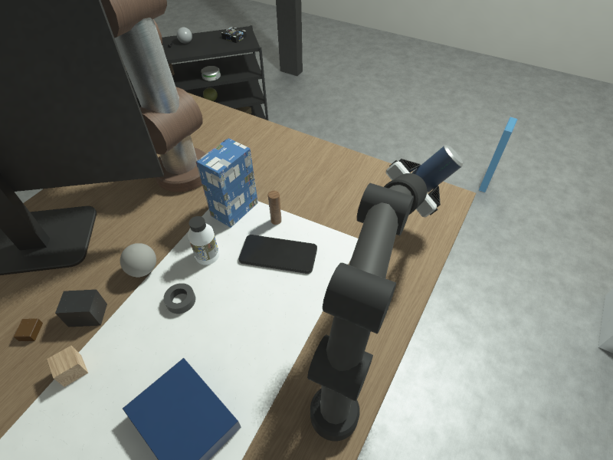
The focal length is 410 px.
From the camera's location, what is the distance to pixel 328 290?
42.8cm

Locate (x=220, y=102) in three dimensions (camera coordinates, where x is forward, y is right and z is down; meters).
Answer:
(2.037, -0.427, -0.632)

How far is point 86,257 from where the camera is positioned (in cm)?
86.5

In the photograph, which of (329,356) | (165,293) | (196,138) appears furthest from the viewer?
(196,138)

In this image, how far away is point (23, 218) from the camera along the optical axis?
80.0 cm

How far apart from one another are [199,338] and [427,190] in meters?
0.519

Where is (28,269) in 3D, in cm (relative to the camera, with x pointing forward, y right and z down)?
(83.5, -56.4, 8.0)

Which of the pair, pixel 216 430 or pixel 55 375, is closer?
pixel 216 430

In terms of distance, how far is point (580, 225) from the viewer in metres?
2.043

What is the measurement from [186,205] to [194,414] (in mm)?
489

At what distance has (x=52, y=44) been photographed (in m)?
0.594

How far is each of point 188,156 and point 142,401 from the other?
542 mm

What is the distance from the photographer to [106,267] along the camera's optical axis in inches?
33.32

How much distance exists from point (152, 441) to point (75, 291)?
1.030ft

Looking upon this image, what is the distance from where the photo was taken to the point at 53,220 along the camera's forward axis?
0.920 m

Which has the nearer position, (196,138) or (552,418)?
(196,138)

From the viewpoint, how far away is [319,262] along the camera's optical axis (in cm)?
84.6
